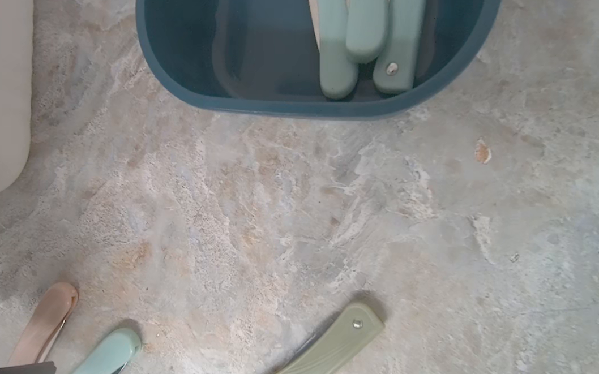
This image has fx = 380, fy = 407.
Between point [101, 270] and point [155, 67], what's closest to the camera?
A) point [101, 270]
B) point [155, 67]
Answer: B
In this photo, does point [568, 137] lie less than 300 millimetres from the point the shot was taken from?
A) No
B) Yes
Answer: B
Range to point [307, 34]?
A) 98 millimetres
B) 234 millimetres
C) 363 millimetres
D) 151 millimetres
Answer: B
